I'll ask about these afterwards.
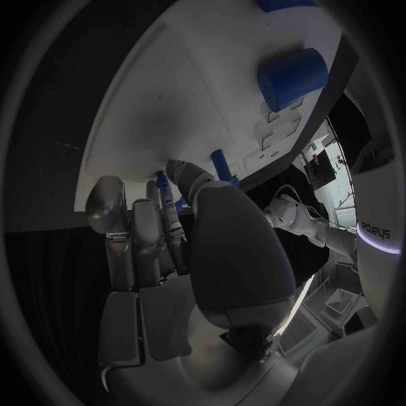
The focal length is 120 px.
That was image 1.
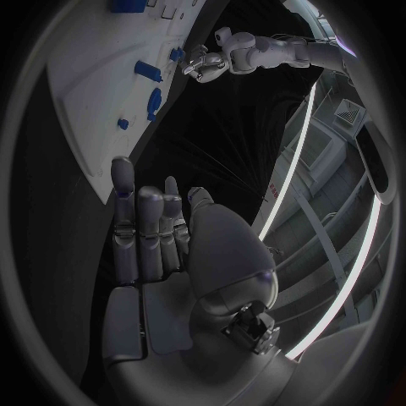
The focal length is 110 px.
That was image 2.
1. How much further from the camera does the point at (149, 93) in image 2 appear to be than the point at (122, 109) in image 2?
3.0 inches, approximately.
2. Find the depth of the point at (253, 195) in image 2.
The depth is 51.1 inches.
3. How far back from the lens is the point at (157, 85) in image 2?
That's 8.9 inches.
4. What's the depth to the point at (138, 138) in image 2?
Somewhere near 11.1 inches.
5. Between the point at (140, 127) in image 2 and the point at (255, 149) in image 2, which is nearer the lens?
Looks like the point at (140, 127) in image 2.
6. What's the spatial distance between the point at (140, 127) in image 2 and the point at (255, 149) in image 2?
Estimated: 42.9 inches.
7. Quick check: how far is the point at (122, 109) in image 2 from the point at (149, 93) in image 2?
They're about 4.7 inches apart.
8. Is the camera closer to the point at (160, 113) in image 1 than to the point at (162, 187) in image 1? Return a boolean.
True
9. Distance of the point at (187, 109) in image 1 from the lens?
That's 2.9 inches.
